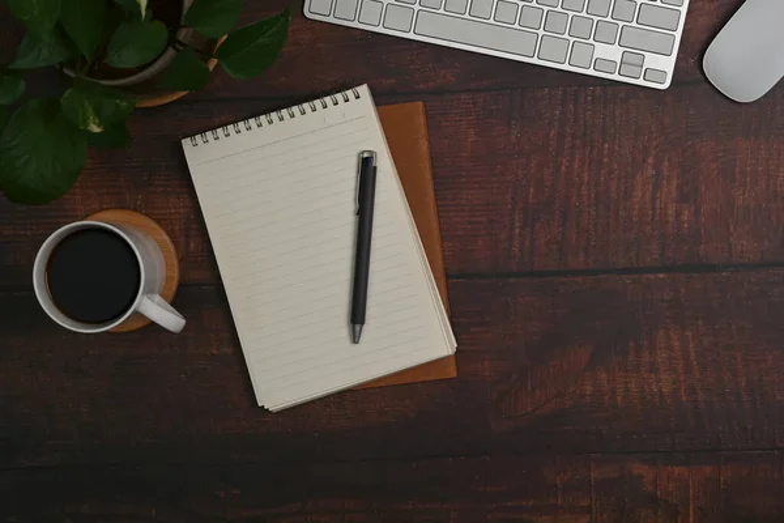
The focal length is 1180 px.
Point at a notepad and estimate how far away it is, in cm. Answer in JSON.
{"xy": [314, 249], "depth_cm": 89.2}
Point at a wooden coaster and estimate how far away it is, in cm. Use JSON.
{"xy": [163, 246], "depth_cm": 89.8}
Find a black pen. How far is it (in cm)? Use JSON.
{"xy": [363, 241], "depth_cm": 88.2}
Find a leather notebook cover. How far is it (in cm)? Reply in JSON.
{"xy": [424, 212], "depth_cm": 89.7}
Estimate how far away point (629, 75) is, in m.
0.88
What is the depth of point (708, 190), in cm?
88.9
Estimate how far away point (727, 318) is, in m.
0.89
